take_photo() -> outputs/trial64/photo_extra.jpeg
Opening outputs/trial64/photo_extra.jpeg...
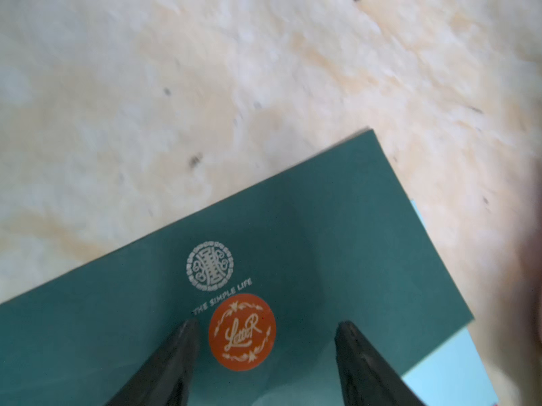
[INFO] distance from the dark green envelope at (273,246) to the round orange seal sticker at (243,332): 3.6 centimetres.
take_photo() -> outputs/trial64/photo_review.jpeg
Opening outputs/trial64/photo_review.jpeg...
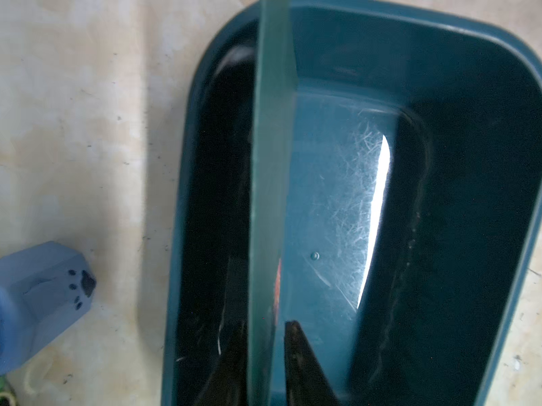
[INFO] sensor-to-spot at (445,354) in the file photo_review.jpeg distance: 13.6 centimetres.
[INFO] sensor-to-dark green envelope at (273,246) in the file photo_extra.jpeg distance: 10.5 centimetres.
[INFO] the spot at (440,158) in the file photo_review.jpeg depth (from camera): 15.3 centimetres.
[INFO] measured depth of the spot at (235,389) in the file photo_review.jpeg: 6.1 centimetres.
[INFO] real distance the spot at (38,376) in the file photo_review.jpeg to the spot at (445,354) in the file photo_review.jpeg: 30.5 centimetres.
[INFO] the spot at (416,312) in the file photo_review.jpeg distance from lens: 16.2 centimetres.
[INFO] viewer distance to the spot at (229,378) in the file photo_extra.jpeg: 9.0 centimetres.
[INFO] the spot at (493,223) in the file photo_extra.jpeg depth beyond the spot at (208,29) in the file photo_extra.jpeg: 2.9 centimetres.
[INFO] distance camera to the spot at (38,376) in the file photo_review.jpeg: 18.5 centimetres.
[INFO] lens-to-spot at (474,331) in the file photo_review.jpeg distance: 12.2 centimetres.
